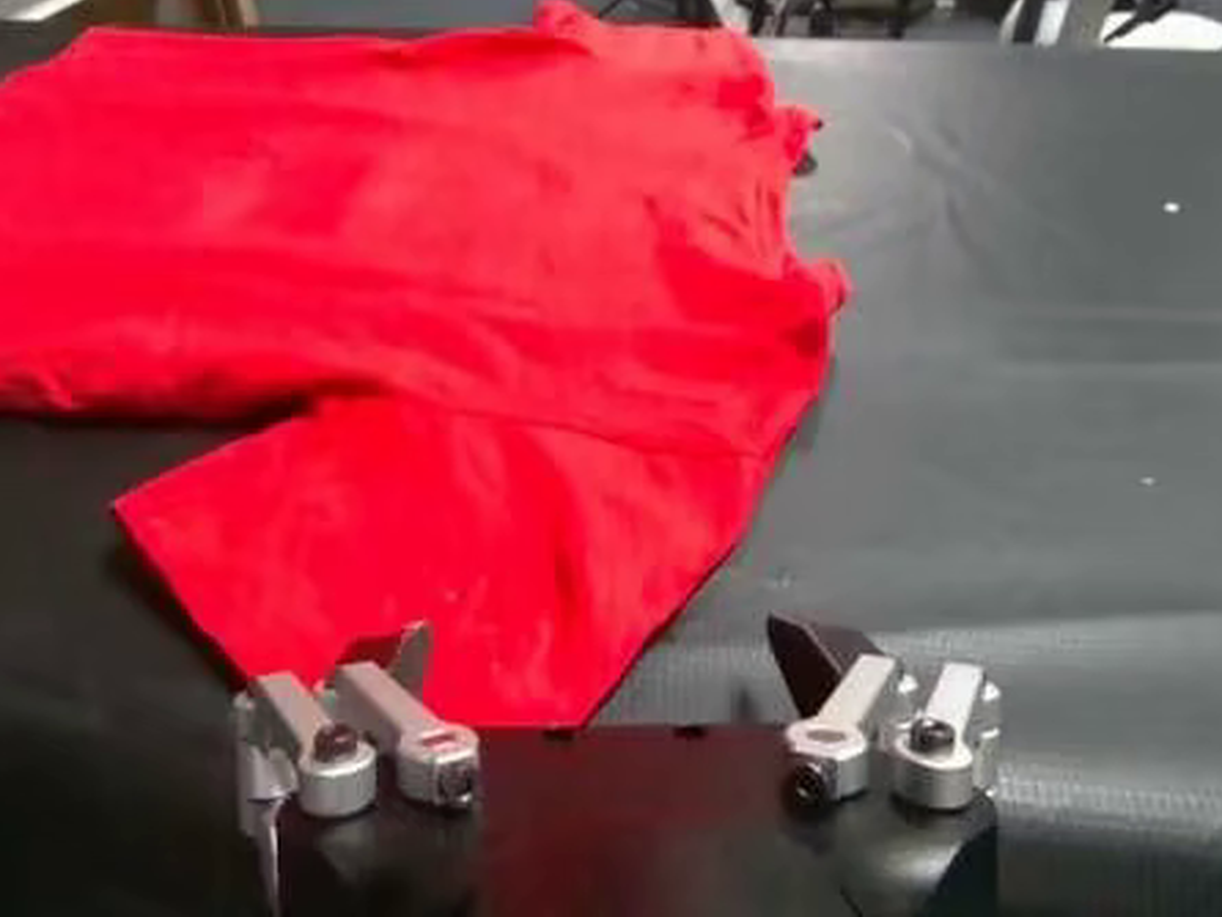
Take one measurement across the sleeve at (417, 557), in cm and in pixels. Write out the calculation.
Real size ≈ 17.1 cm
Opposite edges: (119, 508), (682, 602)
Size in the image = √((682 - 119)² + (602 - 508)²) = 571 px
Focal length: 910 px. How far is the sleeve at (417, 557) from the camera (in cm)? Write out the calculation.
Depth = focal length × real size / size in the image = 910 × 17.1 / 571 = 27.3 cm
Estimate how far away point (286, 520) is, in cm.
26.6
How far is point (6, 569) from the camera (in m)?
0.28
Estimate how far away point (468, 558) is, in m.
0.26
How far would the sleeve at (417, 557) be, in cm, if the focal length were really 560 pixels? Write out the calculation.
Depth = focal length × real size / size in the image = 560 × 17.1 / 571 = 16.8 cm
